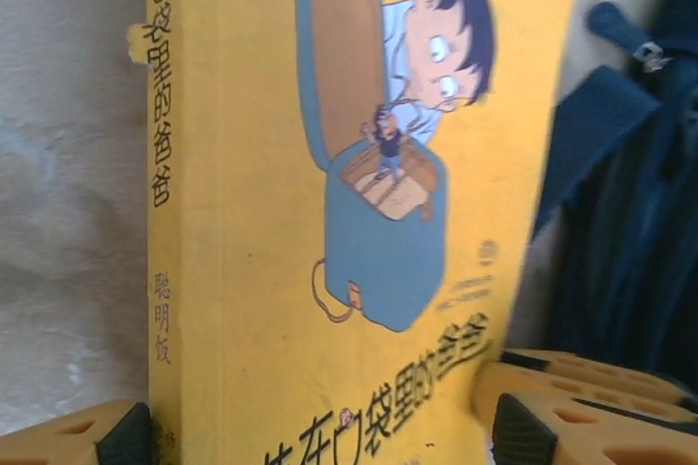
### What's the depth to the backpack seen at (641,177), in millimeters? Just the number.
215

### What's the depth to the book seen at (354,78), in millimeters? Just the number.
125

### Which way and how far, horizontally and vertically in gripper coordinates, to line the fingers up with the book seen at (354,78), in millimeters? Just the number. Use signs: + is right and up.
6, 51

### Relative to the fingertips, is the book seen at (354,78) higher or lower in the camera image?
Higher.

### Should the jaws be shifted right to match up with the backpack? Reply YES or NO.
YES.

